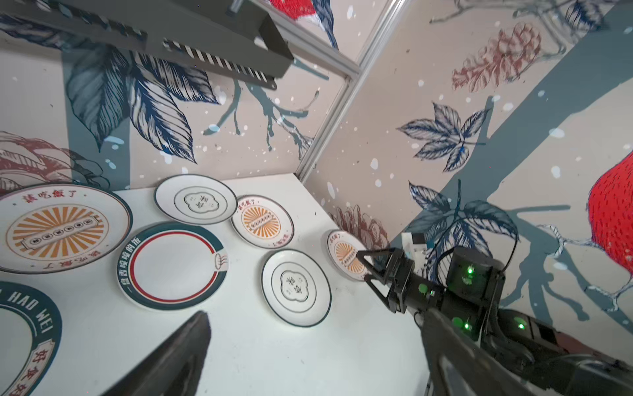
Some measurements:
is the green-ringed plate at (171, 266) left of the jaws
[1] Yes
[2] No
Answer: [1] Yes
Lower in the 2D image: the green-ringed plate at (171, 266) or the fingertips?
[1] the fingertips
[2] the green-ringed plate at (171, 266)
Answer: [1] the fingertips
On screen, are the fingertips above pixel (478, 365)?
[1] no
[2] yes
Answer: [2] yes
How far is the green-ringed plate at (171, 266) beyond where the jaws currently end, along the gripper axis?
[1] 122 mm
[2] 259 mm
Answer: [2] 259 mm
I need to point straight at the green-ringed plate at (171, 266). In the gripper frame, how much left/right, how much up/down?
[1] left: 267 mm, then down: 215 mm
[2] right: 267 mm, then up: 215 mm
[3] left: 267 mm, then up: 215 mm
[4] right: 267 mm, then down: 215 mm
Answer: [1] left: 267 mm, then down: 215 mm
